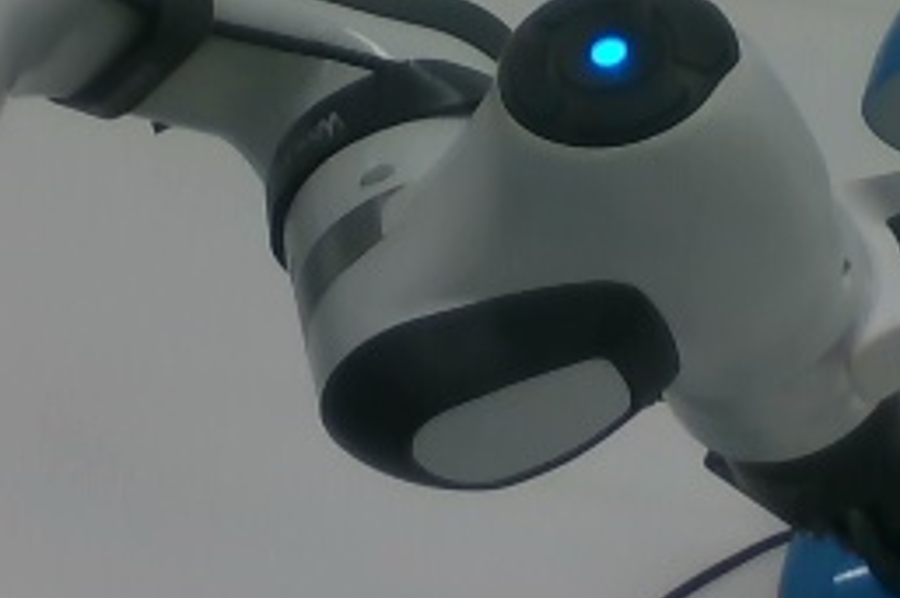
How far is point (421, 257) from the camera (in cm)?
63.9
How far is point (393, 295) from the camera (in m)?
0.641
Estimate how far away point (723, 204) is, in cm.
62.6
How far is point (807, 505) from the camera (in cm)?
76.1
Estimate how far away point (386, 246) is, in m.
0.650
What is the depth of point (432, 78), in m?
0.702
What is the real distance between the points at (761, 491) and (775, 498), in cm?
0.6
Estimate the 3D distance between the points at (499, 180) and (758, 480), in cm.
19.5
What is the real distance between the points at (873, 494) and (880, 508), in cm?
3.7
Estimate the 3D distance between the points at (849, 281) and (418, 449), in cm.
15.1
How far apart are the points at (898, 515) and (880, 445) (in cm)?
5.9
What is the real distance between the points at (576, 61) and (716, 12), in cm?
4.6
